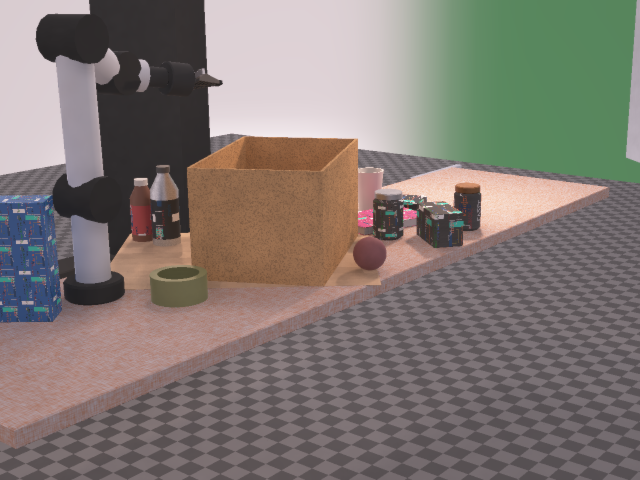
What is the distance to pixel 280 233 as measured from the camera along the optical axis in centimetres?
181.4

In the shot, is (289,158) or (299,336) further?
(299,336)

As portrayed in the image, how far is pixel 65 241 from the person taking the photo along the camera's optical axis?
494.6 centimetres

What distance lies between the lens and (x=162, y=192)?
6.839 feet

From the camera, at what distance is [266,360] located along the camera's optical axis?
3.37 m

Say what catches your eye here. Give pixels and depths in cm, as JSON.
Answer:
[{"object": "bottle", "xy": [165, 209], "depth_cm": 209.4}, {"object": "ball", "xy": [369, 253], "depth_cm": 188.4}]

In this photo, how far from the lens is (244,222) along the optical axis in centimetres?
182.3

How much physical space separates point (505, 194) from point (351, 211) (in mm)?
653

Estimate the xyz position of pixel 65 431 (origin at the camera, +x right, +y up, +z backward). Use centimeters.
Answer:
(-74.9, -56.4, -285.3)

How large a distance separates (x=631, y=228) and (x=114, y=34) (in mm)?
2994

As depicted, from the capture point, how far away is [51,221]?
1.65m

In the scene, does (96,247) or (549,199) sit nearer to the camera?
(96,247)

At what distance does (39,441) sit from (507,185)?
152.0cm

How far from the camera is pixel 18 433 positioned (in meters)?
1.26

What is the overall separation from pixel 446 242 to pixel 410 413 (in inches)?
39.67

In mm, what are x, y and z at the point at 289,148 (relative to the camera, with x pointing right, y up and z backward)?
(-68, 204, -2157)

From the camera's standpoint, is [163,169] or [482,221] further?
[482,221]

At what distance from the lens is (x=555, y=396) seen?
3.04 meters
